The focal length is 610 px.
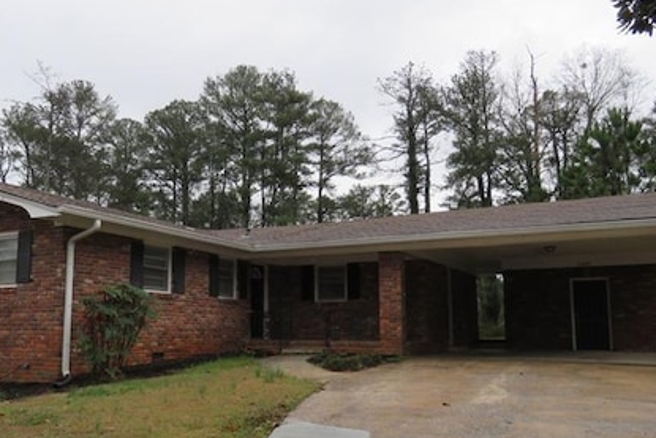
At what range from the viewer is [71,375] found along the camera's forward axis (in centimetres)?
942

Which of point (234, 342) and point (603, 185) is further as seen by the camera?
point (603, 185)

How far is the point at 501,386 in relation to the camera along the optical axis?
352 inches

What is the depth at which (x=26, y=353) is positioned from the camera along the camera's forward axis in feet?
31.3

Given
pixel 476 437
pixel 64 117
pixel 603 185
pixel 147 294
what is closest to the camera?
pixel 476 437

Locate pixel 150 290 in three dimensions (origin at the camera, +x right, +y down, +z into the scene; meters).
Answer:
(-3.42, 1.37, 11.38)

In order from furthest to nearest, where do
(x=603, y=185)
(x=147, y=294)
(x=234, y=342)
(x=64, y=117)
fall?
(x=64, y=117) > (x=603, y=185) > (x=234, y=342) > (x=147, y=294)

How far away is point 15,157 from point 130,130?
5745mm

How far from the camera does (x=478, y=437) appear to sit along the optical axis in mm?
6048

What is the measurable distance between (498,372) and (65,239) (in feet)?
25.0

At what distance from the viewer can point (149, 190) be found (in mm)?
29960

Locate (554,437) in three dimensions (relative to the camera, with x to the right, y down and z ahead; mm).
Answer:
(2156, 2097, 5936)

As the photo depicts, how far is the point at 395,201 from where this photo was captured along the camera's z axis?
3011 centimetres

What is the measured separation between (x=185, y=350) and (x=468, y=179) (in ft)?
63.1

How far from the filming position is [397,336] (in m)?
12.8

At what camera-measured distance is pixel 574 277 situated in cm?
1632

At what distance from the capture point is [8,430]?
18.9ft

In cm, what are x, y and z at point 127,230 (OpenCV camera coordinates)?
(-358, 19, 1054)

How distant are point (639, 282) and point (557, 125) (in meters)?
13.9

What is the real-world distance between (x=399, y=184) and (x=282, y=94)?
7.31 metres

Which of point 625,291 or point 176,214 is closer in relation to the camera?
point 625,291

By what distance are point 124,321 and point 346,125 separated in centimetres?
2254

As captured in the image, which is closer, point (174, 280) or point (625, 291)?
point (174, 280)
